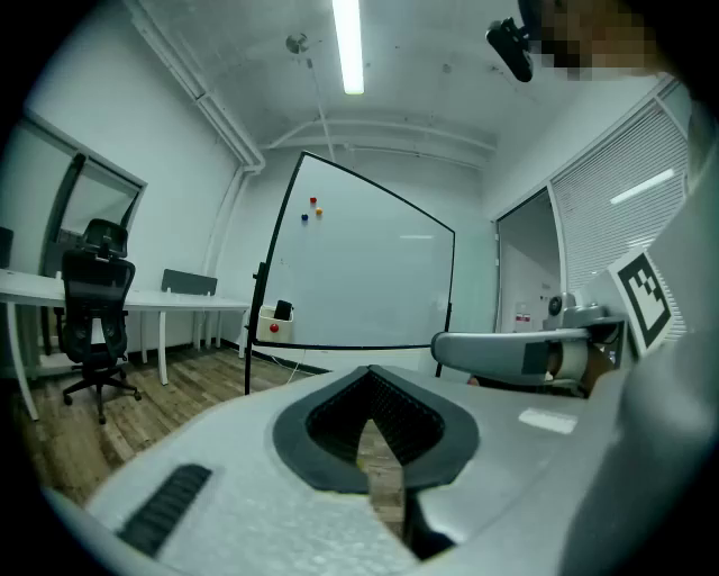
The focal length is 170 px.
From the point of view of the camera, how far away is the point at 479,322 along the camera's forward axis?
1.749m

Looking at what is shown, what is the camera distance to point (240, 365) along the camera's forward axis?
1.757m

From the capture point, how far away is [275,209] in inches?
83.66

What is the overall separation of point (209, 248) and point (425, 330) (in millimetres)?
2646

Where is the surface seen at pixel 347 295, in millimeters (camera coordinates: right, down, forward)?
(-69, 38, 788)

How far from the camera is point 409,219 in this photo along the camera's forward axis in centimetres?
98.0

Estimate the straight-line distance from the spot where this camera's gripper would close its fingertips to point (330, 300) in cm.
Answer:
65.5

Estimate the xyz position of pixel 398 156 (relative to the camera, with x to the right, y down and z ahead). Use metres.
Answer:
(0.531, -1.940, 2.130)

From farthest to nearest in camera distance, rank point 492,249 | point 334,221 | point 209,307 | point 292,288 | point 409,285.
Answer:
point 492,249 → point 209,307 → point 409,285 → point 334,221 → point 292,288

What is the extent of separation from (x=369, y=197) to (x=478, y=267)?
5.478ft

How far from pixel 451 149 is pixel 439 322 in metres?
2.459

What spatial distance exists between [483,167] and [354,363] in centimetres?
333.3

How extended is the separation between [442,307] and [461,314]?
851 millimetres

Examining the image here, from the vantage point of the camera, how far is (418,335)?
40.38 inches

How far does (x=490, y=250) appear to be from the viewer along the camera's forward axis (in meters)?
1.799

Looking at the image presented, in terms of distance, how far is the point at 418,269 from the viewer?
40.04 inches

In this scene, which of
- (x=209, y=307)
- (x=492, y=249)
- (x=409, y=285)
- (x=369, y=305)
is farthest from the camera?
(x=492, y=249)

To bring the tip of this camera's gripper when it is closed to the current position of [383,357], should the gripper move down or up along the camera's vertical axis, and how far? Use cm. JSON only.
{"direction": "down", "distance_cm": 78.4}

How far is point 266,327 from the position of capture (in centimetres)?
52.8

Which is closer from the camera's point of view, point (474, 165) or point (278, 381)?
point (278, 381)

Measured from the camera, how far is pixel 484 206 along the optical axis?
76.32 inches

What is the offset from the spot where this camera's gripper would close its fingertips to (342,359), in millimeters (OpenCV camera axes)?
(-261, 841, 1883)

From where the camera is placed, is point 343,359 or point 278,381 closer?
point 278,381

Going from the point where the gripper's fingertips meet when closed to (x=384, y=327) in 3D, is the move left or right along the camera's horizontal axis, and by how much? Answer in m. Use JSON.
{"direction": "right", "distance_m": 0.112}

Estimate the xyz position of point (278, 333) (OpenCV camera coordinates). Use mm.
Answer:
(-294, 162, 544)

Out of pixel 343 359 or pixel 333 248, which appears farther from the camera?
pixel 343 359

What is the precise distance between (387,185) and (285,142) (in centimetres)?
180.3
